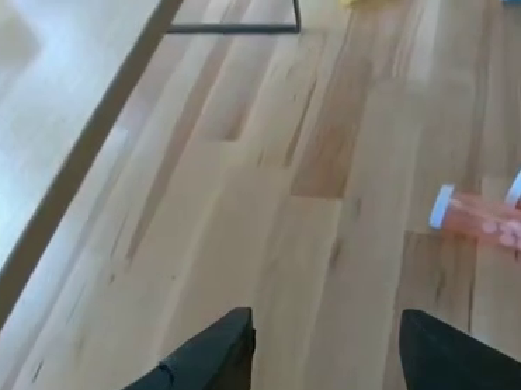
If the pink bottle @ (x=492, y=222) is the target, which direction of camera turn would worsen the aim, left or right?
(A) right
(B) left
(B) left
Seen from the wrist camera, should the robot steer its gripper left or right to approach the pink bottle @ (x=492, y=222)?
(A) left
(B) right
(B) right
